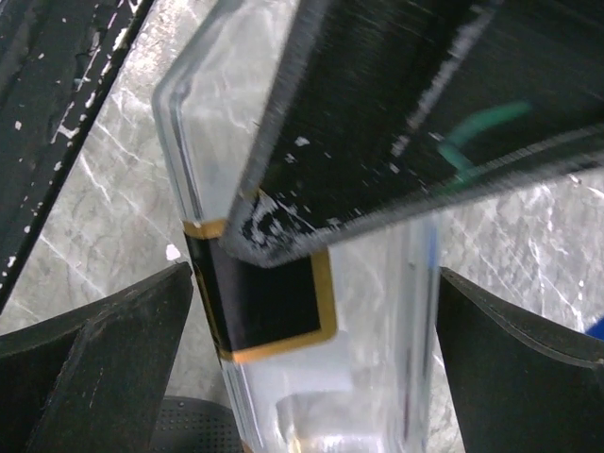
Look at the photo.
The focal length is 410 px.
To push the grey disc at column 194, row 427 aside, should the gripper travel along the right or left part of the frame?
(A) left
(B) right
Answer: A
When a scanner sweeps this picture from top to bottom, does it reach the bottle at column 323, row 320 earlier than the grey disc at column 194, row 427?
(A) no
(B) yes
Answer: B
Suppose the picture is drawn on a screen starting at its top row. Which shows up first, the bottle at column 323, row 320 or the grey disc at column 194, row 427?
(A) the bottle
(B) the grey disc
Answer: A
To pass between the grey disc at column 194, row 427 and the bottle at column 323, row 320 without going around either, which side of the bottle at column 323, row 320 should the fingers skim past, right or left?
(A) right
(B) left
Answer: B
